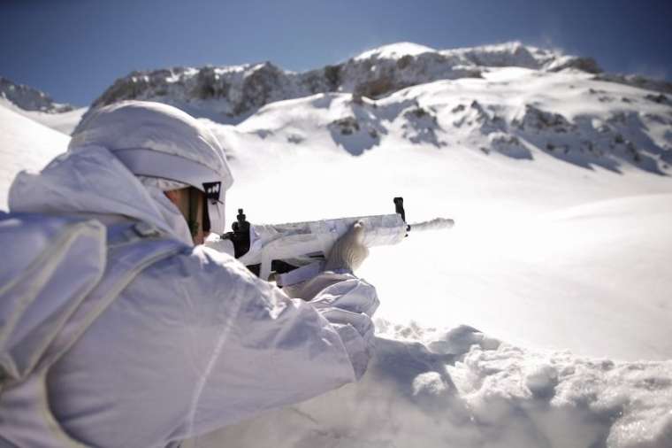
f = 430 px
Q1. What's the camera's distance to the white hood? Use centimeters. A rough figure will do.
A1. Roughly 66 cm.

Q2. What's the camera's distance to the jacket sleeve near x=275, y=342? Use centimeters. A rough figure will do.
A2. Roughly 74 cm.

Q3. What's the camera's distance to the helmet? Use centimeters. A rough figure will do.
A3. Roughly 79 cm.

